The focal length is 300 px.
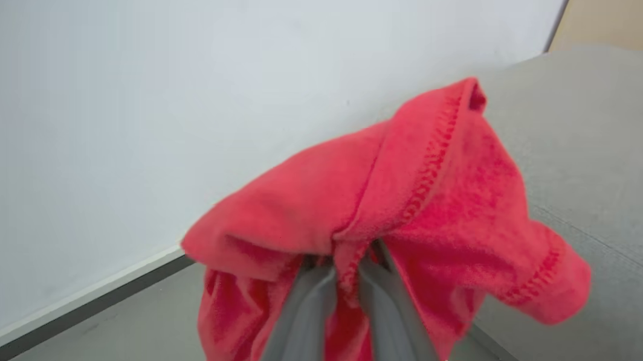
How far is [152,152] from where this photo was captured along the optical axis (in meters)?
0.508

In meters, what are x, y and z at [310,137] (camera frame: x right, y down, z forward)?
(-0.023, -0.099, 0.706)

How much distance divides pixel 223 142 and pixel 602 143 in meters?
0.612

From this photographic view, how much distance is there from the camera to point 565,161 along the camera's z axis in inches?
14.39

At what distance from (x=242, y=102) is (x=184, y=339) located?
1.498ft

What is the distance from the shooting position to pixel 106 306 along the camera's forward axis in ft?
1.907

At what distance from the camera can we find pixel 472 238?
86 millimetres

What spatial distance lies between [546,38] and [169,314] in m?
1.690

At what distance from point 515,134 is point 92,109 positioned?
611 mm

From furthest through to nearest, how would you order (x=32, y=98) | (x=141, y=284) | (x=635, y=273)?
(x=141, y=284) > (x=32, y=98) > (x=635, y=273)

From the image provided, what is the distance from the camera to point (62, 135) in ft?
1.391

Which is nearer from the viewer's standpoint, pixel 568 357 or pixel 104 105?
pixel 568 357

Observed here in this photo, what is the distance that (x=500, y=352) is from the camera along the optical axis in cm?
42.8

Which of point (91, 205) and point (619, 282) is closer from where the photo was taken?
point (619, 282)

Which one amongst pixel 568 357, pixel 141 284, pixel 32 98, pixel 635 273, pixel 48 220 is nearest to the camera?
pixel 635 273

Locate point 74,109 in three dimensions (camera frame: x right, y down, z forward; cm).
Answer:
(-33.8, -9.7, 41.8)

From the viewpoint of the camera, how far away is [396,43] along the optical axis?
0.725 metres

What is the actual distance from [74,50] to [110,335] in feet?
1.611

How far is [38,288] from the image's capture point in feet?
1.606

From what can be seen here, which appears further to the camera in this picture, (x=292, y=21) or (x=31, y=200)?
(x=292, y=21)

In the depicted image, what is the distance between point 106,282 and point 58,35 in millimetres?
421

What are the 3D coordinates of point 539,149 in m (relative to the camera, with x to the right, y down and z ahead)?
(0.304, -0.044, 0.389)

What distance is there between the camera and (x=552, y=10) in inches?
44.81
